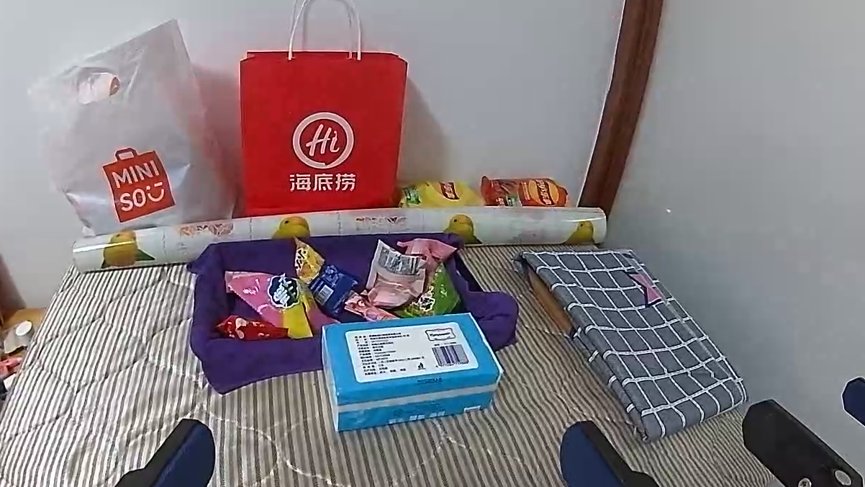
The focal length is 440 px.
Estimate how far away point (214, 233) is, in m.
0.559
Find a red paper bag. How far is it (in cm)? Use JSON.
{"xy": [321, 117], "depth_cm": 55.6}
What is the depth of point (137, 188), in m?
0.523
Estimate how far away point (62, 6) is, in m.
0.421
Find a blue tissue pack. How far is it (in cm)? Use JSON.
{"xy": [409, 367], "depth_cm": 38.7}
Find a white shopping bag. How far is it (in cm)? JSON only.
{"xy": [129, 150], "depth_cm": 48.2}
